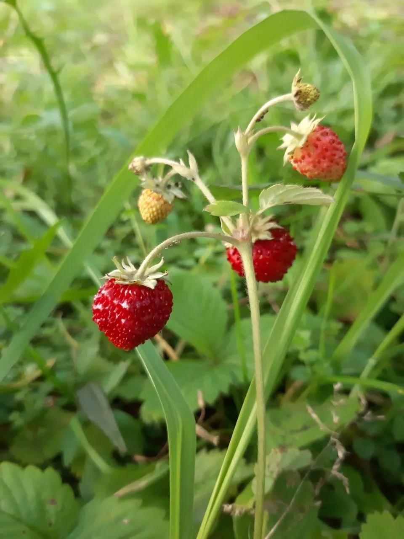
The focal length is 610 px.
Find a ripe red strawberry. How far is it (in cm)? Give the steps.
Position in the image: (132, 306)
Edge pixels: (110, 340), (160, 264)
Size in pixels = sqrt((160 - 110)^2 + (340 - 264)^2) = 91 px
Real size: about 1.6 cm
Depth = focal length * real size / size in pixels = 610 * 1.6 / 91 = 10.7 cm
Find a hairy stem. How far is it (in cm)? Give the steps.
Position in the image: (178, 240)
Edge pixels: (142, 262), (242, 242)
Size in pixels = sqrt((242 - 142)^2 + (262 - 242)^2) = 102 px
Real size: about 1.7 cm
Depth = focal length * real size / size in pixels = 610 * 1.7 / 102 = 10.2 cm
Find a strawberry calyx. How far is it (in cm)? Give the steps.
Position in the image: (136, 273)
Edge pixels: (107, 273), (166, 275)
Size in pixels = sqrt((166 - 107)^2 + (275 - 273)^2) = 59 px
Real size: about 1.1 cm
Depth = focal length * real size / size in pixels = 610 * 1.1 / 59 = 11.4 cm
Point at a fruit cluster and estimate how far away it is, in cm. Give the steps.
Position in the image: (267, 240)
Edge pixels: (99, 326), (327, 128)
Size in pixels = sqrt((327 - 99)^2 + (326 - 128)^2) = 302 px
Real size: about 5.4 cm
Depth = focal length * real size / size in pixels = 610 * 5.4 / 302 = 10.9 cm
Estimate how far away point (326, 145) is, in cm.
11.5
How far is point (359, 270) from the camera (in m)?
0.173
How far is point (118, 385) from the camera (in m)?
0.152
